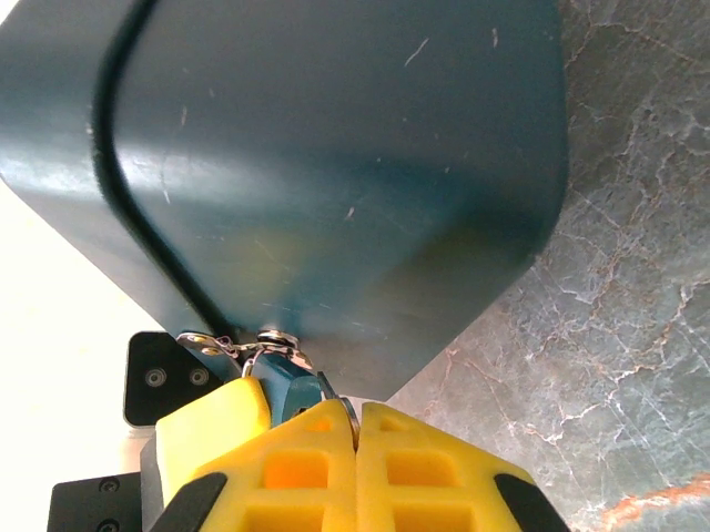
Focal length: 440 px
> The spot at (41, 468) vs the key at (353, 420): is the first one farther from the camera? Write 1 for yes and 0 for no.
1
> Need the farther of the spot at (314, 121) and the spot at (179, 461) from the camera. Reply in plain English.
The spot at (179, 461) is the farther one.
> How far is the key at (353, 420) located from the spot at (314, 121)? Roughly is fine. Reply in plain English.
~5 centimetres
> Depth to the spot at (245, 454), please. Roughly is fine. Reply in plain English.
That's 7 centimetres.
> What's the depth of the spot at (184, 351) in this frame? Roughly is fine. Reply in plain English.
It's roughly 19 centimetres from the lens.
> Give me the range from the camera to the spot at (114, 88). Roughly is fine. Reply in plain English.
I'd estimate 6 centimetres.
